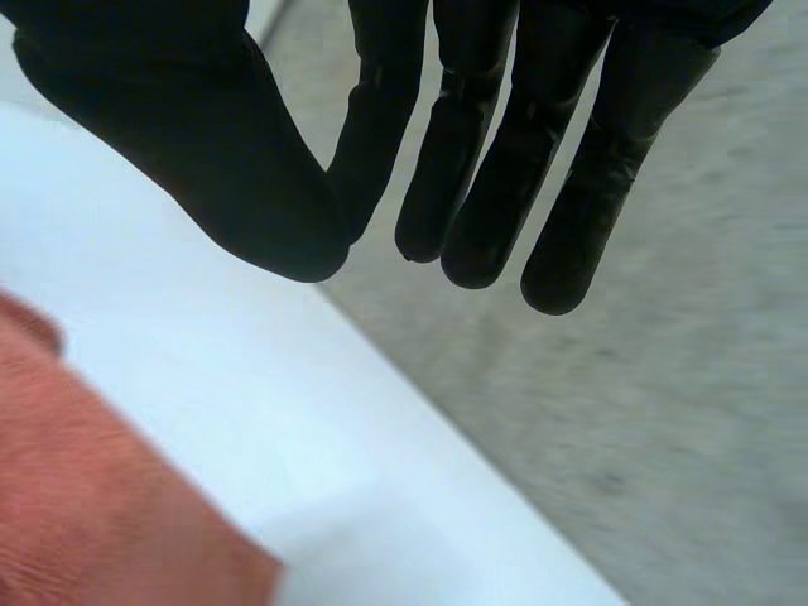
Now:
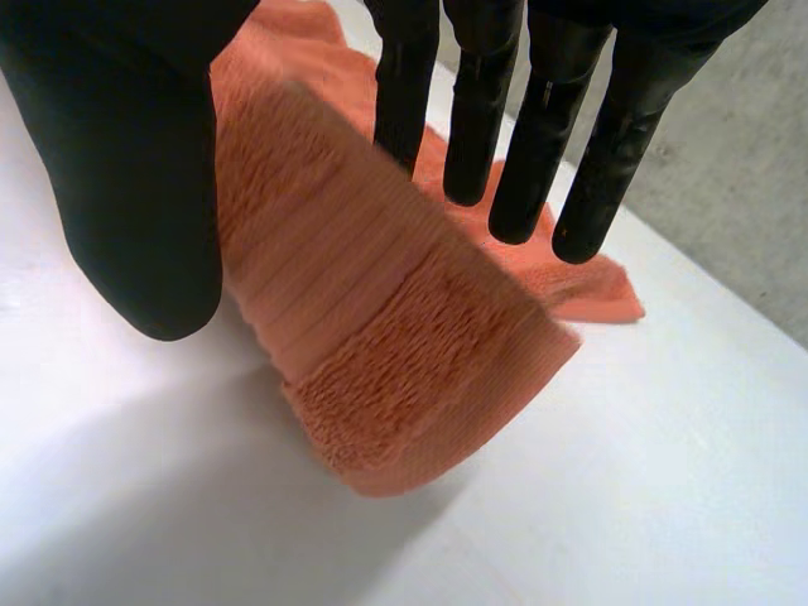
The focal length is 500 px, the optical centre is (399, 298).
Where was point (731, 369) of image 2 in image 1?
out of view
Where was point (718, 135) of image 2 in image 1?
[673, 471]
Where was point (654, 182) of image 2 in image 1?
[601, 515]
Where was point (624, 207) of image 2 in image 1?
[566, 541]
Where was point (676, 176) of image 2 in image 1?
[627, 512]
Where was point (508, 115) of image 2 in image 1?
[430, 402]
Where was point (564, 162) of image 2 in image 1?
[493, 470]
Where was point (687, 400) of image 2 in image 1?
out of view
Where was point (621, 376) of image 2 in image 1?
out of view
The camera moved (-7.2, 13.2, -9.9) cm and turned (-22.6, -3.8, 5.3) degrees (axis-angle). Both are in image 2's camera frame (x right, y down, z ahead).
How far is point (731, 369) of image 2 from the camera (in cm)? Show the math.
In image 1: out of view, so can't triangulate
Estimated depth ≈ 39.1 cm
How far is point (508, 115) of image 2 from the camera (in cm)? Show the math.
In image 1: (430, 402)
Lens distortion: small
Corrected for the turn = (430, 402) rotated by (22.6, 3.8, -5.3) degrees = (464, 197)
Shift in y = 197 - 115 = 82 px
Pixels from centre = 197 - 298 = -101 px
Depth = (focal length * move down - pixels from centre * move ahead) / shift = (500 * 13.2 - (-101) * (-9.9)) / 82 = (6600 - 999.9) / 82 = 5600.1 / 82 = 68.3 cm
